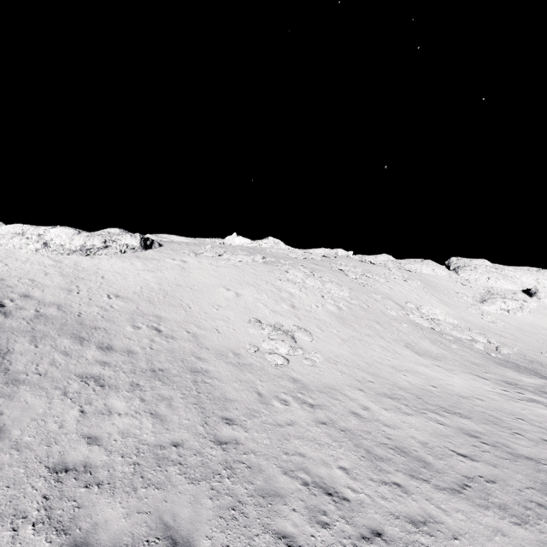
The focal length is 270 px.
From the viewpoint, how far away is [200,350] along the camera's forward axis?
1413cm

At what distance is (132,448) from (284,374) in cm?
758

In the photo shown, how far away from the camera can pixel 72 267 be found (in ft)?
72.7

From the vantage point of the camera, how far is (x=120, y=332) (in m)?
14.1

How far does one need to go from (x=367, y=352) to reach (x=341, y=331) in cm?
264

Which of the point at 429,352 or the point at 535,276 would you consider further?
the point at 535,276

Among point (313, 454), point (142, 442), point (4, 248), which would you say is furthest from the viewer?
point (4, 248)

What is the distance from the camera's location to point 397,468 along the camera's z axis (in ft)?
29.8

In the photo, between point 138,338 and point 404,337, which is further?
point 404,337

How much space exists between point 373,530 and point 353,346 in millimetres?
12513

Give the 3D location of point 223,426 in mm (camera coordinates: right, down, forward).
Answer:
(-1732, 5286, 9477)

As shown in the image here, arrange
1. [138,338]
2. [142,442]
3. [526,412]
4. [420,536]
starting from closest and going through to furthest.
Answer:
[420,536]
[142,442]
[138,338]
[526,412]

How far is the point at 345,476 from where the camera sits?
8344mm

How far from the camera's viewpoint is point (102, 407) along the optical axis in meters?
9.03

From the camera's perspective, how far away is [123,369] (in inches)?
443

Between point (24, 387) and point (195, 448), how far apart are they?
19.8 ft

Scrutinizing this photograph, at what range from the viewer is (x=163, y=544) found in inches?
220

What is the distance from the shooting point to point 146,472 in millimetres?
7152

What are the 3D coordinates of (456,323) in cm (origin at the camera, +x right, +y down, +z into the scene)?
(2064, 563, 3080)

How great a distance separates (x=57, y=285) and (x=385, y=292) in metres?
31.6

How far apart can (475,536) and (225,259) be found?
27146mm

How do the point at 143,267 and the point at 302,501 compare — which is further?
the point at 143,267

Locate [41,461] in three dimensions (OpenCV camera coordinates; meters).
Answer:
(-5.72, 4.63, 6.75)
